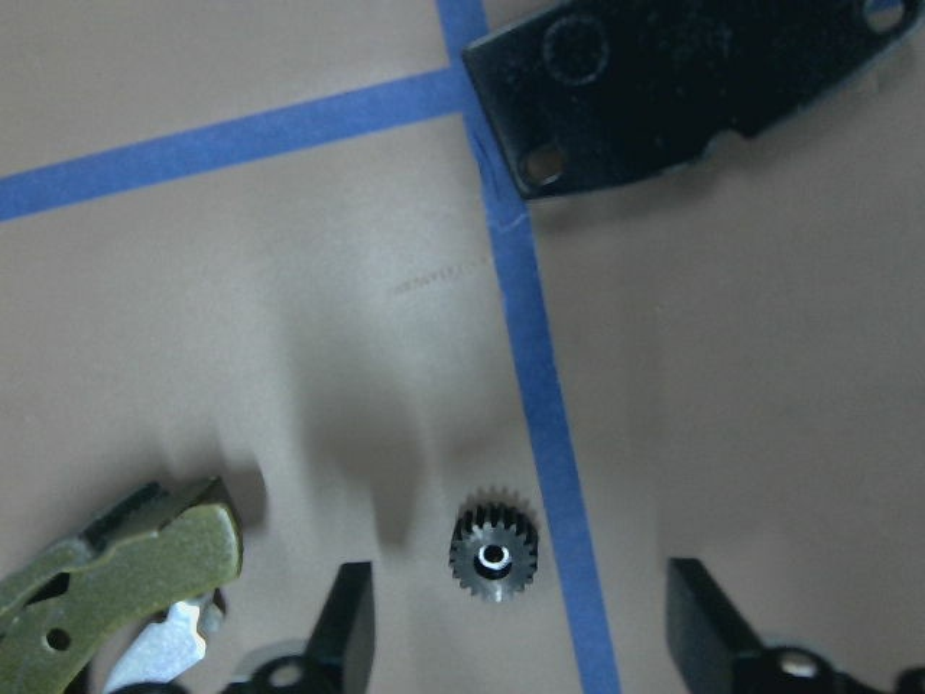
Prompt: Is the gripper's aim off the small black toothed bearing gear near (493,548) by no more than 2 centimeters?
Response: Yep.

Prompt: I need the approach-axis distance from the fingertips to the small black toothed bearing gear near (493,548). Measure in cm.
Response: 0.6 centimeters.

